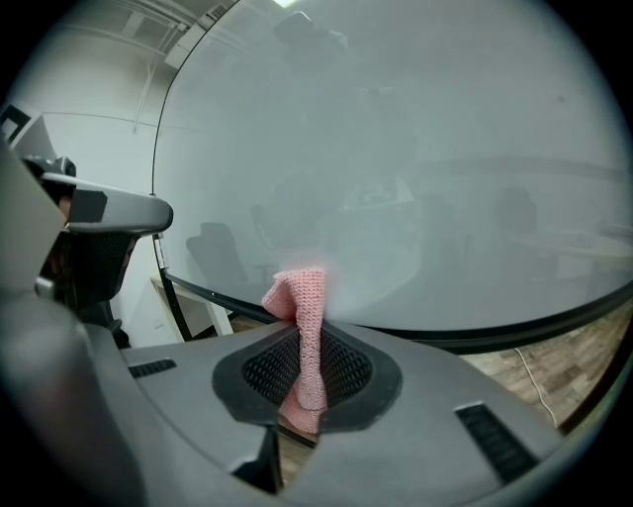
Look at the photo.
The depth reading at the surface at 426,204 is 6.8 cm.
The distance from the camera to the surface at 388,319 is 10.1 cm.
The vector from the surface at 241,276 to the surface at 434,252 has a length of 16.8 cm.
